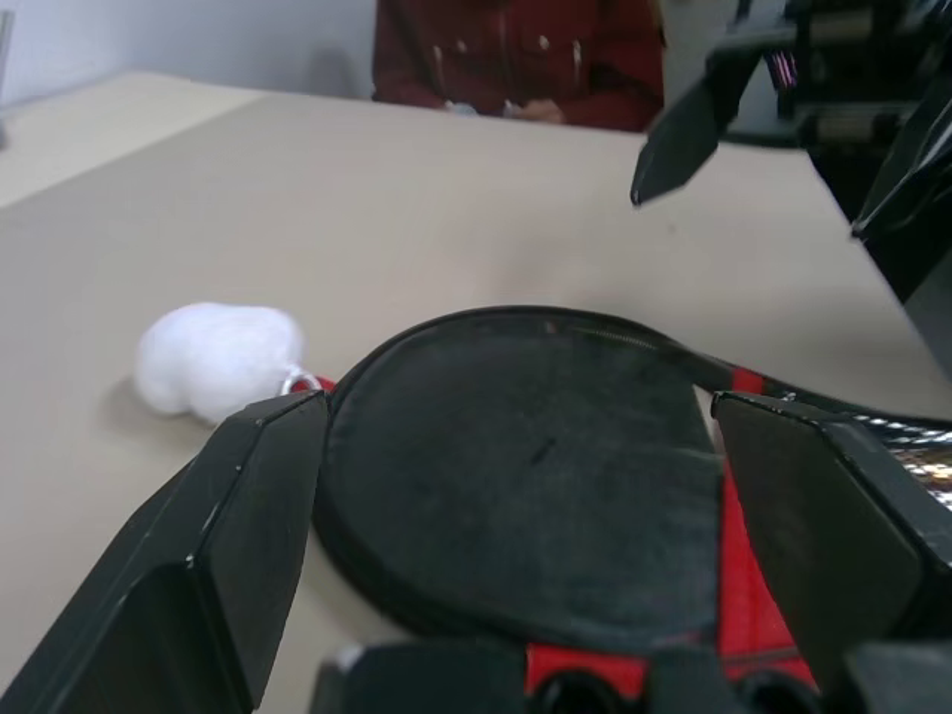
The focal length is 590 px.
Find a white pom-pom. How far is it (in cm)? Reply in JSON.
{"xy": [213, 357], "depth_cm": 22.9}
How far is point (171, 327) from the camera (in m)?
0.239
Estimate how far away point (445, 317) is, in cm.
29.5
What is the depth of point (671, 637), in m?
0.171
